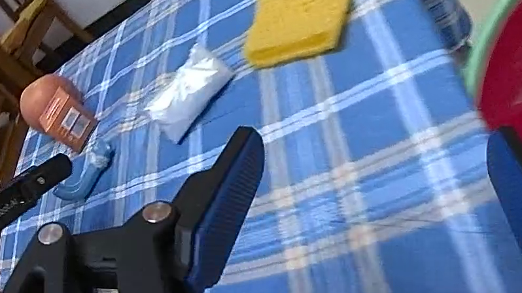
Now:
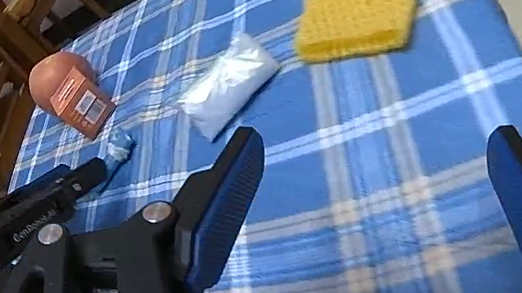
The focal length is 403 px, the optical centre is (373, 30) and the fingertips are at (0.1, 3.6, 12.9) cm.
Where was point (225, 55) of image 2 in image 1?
[184, 66]
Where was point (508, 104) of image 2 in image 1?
[426, 93]
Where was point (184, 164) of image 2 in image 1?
[154, 166]
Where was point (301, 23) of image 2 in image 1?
[250, 34]
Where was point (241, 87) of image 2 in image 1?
[199, 94]
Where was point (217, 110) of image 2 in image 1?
[179, 116]
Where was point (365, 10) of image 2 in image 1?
[303, 17]
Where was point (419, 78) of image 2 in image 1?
[350, 75]
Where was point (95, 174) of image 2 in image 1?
[60, 168]
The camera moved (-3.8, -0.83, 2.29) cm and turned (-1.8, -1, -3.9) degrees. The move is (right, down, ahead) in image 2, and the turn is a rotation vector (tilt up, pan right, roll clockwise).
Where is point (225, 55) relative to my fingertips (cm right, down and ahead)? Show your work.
Match in image 1: (184, 66)
Lens distortion: too large to triangulate
Estimated depth: about 25.1 cm
Right of the camera: about -9.7 cm
Down from the camera: about 1.6 cm
Offset = (right, down, depth) - fingertips = (-9.7, 1.6, 25.1) - (0.1, 3.6, 12.9) = (-9.8, -2.0, 12.2) cm
Between the fingers? no
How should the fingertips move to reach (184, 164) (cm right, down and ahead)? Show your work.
Match in image 1: (154, 166)
Lens distortion: too large to triangulate
Estimated depth: about 24.2 cm
Right of the camera: about -12.9 cm
Down from the camera: about 9.2 cm
Offset = (right, down, depth) - fingertips = (-12.9, 9.2, 24.2) - (0.1, 3.6, 12.9) = (-13.0, 5.6, 11.3) cm
Between the fingers? no
